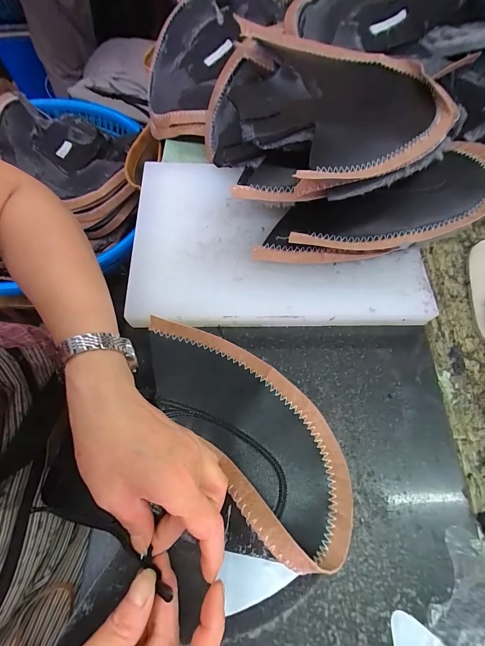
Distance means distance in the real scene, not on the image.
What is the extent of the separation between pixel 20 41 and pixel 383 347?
1596 mm

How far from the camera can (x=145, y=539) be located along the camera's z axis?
197mm

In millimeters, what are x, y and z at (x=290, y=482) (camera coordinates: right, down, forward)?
(38, 127, 238)

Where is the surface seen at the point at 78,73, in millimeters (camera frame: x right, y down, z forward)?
(-565, -861, 1031)

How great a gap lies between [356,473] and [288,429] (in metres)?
0.068

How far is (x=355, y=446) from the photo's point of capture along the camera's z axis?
0.862 ft

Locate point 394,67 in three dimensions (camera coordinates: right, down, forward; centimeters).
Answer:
(17.7, -29.7, 34.8)

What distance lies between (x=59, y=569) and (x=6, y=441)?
5.40 inches

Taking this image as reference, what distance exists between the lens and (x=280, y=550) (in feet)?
0.631

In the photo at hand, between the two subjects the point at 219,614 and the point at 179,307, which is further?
the point at 179,307

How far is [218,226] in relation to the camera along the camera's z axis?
32.1 cm

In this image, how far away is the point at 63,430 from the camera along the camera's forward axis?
11.97 inches

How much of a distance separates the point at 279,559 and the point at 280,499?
0.043 metres

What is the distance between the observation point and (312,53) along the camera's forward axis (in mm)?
371

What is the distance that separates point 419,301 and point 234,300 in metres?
0.182

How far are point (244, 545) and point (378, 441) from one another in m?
0.142

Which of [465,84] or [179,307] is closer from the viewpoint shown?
[179,307]

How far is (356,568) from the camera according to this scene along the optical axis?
0.745 ft

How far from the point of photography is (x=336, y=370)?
0.289 meters

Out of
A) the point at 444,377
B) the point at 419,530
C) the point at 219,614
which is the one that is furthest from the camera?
the point at 444,377

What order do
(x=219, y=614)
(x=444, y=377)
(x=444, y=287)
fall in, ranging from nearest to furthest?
(x=219, y=614)
(x=444, y=377)
(x=444, y=287)

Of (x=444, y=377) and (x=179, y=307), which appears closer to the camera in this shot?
(x=179, y=307)

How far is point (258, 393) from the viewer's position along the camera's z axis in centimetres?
26.4
